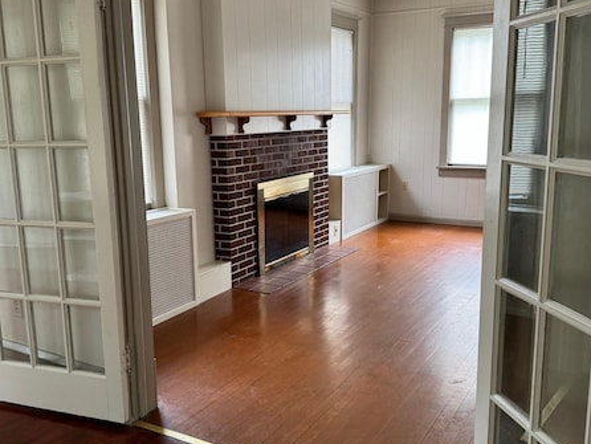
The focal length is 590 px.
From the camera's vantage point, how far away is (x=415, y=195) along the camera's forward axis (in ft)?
24.5

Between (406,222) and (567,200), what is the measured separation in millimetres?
6112

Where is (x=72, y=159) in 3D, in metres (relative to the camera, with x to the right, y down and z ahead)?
(-0.96, -0.27, 2.51)

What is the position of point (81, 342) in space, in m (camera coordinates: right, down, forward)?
(-0.99, 0.56, 2.68)

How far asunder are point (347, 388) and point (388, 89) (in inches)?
201

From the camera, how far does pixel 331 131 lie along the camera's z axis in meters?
6.72

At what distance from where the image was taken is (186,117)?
14.1 ft

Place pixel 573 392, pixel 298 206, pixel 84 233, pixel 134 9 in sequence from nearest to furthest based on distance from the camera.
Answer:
1. pixel 573 392
2. pixel 84 233
3. pixel 134 9
4. pixel 298 206

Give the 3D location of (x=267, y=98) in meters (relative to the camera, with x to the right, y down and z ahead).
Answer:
(-0.24, -1.03, 4.93)

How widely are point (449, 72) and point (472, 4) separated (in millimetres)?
763

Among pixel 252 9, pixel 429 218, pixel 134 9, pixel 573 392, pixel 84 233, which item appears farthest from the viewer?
pixel 429 218

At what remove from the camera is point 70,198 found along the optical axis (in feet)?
8.34

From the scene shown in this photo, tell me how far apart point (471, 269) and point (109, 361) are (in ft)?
11.9

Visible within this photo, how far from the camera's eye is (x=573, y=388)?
1.48 m

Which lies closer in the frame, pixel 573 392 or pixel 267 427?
pixel 573 392

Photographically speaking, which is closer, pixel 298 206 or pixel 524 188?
pixel 524 188

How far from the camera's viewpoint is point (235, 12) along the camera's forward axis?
4.44 m

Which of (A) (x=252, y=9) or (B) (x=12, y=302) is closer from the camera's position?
(B) (x=12, y=302)

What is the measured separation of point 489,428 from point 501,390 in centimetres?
13

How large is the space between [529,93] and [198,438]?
6.28 feet

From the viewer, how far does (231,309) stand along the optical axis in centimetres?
423

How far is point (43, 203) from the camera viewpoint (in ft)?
8.56

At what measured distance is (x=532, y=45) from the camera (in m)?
1.55
